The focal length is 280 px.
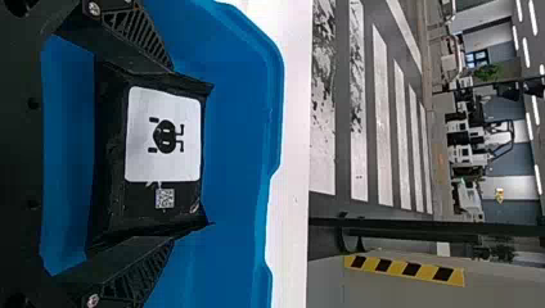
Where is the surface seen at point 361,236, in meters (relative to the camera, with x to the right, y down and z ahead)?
(0.724, 0.712, 2.355)

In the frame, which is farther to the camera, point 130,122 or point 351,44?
point 351,44

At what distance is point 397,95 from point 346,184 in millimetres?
2517

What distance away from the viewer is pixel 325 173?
2.086 metres

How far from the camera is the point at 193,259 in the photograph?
0.807ft

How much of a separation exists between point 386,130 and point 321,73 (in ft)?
5.567

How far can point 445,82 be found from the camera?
6701 millimetres

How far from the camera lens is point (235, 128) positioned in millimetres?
259

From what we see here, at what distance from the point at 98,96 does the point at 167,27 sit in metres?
0.078

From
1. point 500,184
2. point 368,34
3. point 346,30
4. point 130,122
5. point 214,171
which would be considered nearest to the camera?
point 130,122

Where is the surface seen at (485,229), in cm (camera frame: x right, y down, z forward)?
(82.2, 30.1, 108.7)

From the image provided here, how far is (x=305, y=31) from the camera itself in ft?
1.542

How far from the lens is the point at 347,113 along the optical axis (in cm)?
256.6

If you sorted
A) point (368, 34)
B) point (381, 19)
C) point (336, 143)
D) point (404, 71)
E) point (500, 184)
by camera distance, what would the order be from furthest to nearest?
1. point (500, 184)
2. point (404, 71)
3. point (381, 19)
4. point (368, 34)
5. point (336, 143)

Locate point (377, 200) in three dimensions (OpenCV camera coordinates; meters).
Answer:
(1.080, 0.514, 2.978)

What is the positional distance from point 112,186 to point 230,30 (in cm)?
14.9

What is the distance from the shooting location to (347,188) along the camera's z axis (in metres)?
2.392

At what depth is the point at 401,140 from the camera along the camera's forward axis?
4.141 metres

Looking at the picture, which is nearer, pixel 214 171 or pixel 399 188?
pixel 214 171

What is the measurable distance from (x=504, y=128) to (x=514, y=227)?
302.66 inches

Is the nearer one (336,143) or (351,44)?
(336,143)

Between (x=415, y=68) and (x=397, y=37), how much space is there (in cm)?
134.7

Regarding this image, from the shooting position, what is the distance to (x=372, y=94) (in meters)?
3.223
